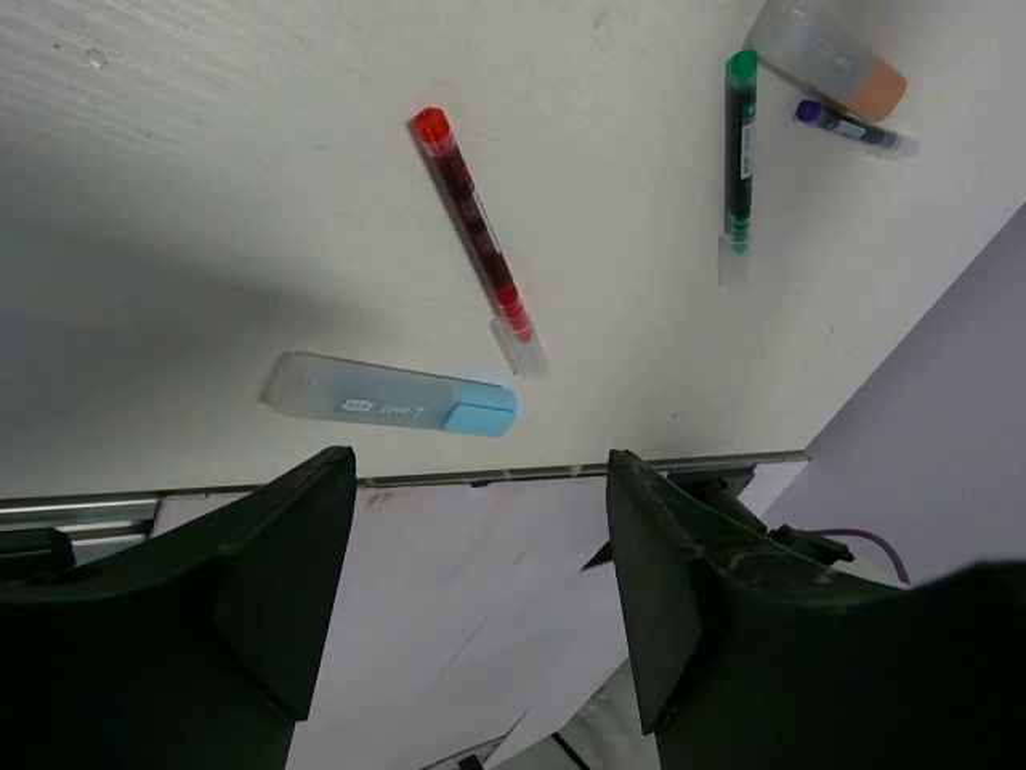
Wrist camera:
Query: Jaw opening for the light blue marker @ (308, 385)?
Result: 2.2 centimetres
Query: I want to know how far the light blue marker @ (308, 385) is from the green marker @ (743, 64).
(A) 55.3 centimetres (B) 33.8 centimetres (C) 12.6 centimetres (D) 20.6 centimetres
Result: (D) 20.6 centimetres
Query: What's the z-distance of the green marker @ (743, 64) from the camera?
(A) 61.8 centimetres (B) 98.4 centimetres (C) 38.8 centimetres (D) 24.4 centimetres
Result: (D) 24.4 centimetres
